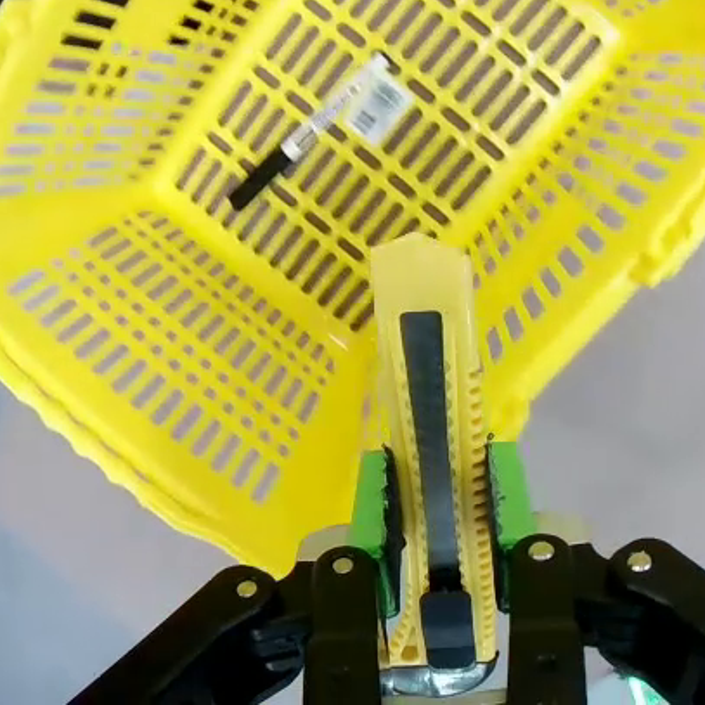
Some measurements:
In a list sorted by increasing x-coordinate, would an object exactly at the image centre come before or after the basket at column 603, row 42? before
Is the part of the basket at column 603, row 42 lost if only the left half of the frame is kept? yes
